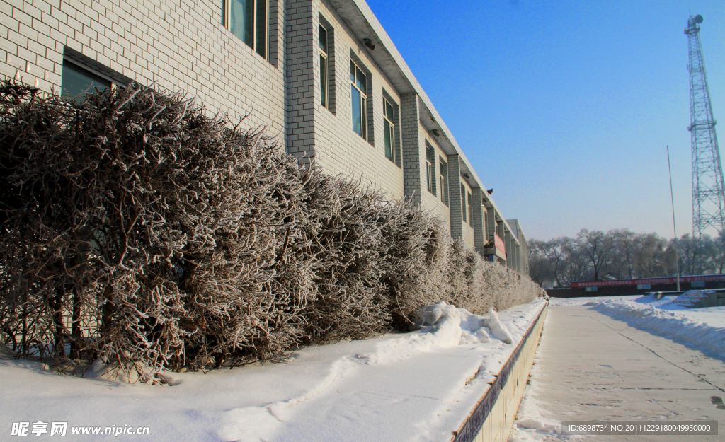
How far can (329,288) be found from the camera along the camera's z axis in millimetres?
4805

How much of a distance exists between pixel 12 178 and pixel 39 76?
6.22 feet

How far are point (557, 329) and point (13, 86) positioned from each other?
15682mm

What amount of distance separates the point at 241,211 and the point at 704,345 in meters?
10.7

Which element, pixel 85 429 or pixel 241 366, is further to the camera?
pixel 241 366

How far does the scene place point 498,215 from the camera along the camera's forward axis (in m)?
36.8

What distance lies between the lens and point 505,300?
1791 centimetres

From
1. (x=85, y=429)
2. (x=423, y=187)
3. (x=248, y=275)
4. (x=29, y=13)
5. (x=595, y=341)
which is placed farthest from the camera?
(x=423, y=187)

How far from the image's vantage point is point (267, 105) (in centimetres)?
773

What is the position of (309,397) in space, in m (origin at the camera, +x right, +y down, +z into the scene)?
(-0.37, 1.21, 2.93)

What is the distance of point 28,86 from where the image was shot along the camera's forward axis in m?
3.19

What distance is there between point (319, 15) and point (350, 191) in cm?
568

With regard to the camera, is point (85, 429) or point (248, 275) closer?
point (85, 429)

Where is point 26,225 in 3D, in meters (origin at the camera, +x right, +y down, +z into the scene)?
(-2.17, 0.03, 2.77)

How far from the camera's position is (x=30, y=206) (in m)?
2.86

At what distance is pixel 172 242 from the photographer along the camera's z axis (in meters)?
2.84

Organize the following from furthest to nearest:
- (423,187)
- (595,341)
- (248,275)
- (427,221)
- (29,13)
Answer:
(423,187)
(595,341)
(427,221)
(29,13)
(248,275)

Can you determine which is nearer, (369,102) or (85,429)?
(85,429)

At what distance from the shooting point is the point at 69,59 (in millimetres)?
4641

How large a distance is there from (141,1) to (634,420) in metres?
7.24

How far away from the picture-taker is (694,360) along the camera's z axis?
7.53m

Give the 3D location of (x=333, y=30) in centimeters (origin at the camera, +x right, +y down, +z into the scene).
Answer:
(-68, -439, 988)

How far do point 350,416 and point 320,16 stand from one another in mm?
8875
